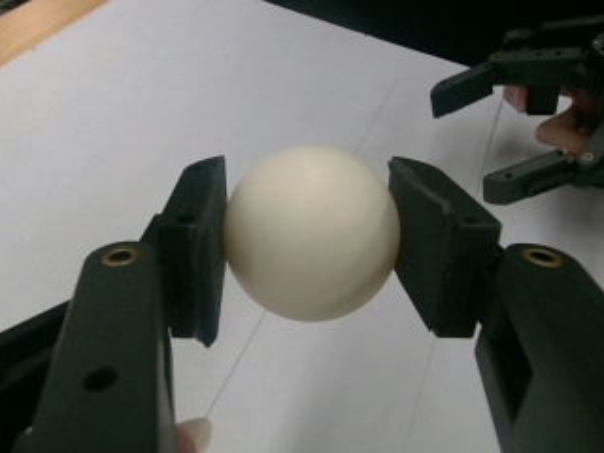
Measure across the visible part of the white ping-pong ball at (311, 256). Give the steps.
Physical size ~ 4.3 cm
Edges: (311, 148), (311, 319)
Size in pixels = 319 - 148 = 171 px
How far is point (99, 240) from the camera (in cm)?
25.0
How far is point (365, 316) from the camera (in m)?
0.236
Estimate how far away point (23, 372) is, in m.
0.067
